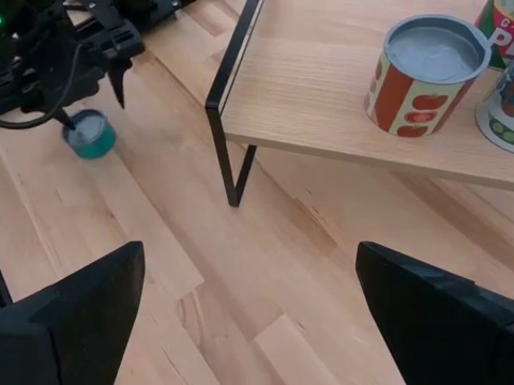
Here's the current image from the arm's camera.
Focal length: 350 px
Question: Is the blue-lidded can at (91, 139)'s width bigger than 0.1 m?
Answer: No

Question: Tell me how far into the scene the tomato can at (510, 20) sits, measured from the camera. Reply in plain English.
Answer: Measured from the camera, the tomato can at (510, 20) is 25.1 cm away.

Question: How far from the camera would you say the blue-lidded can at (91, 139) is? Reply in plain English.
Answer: From where the picture was taken, the blue-lidded can at (91, 139) is about 45.6 cm away.

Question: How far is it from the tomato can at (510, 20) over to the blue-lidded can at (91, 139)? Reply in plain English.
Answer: Straight-line distance, the tomato can at (510, 20) to the blue-lidded can at (91, 139): 43.8 cm.

